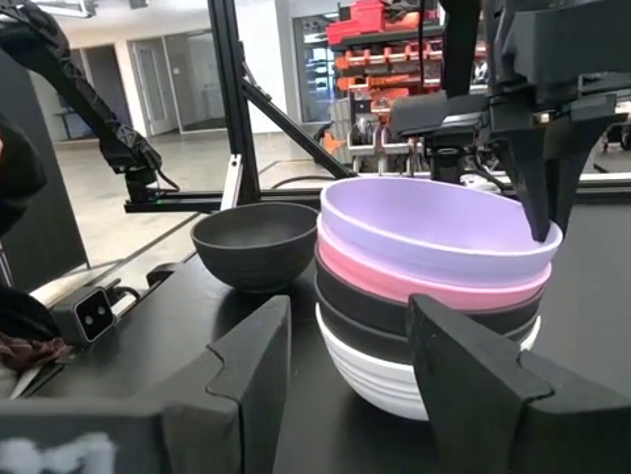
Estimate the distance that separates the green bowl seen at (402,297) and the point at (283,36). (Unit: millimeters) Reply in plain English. I can't tell, because I don't see any green bowl.
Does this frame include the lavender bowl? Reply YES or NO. YES
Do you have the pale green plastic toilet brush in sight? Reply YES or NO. NO
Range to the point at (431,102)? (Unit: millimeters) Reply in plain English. From the lens, the point at (431,102) is about 276 millimeters away.
